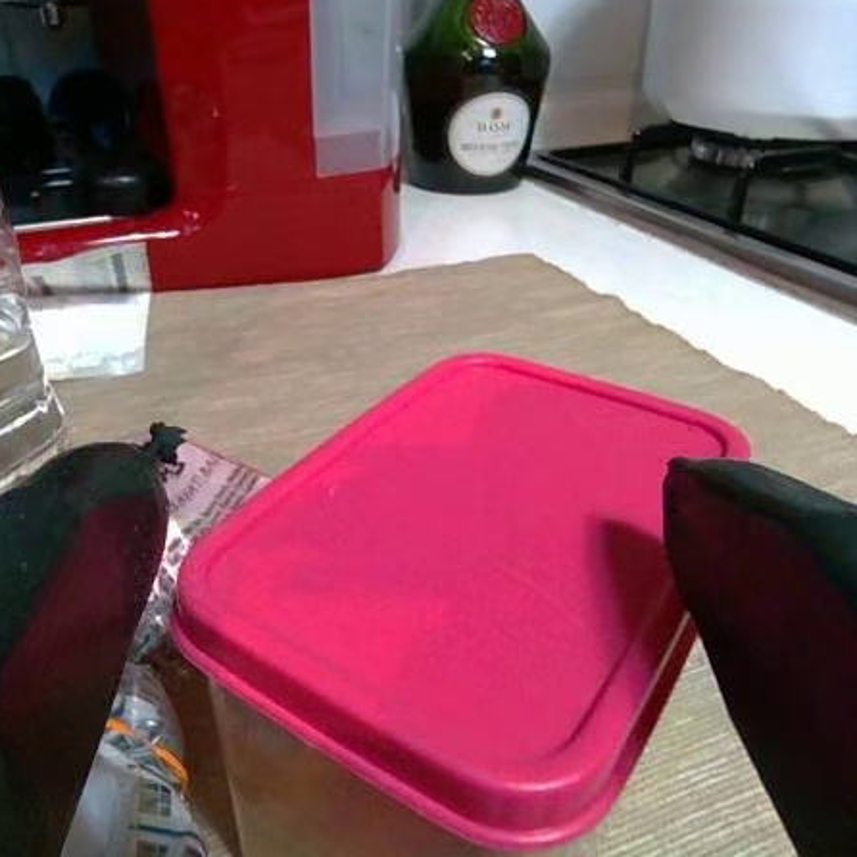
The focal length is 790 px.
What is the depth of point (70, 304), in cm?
33.6
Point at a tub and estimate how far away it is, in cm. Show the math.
Location: (458, 579)
Endpoints: (190, 549), (671, 691)
Span in pixels = sqrt((671 - 190)^2 + (691 - 549)^2) = 502 px
True span: about 6.5 cm
Depth = focal length * true span / span in pixels = 790 * 6.5 / 502 = 10.2 cm
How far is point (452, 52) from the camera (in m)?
0.491
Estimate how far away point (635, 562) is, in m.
0.107
